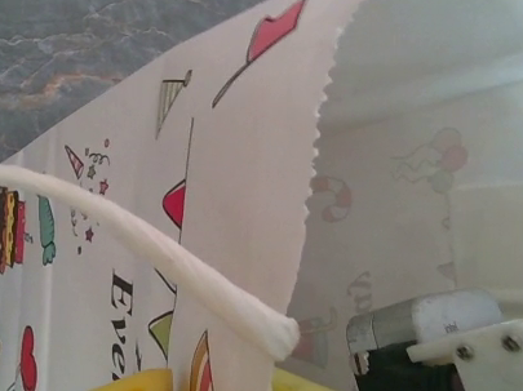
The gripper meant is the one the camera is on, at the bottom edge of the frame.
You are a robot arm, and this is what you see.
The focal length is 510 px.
### What distance lies between the white loop handle and the tips of the gripper?
The fingertips are 3.7cm from the white loop handle.

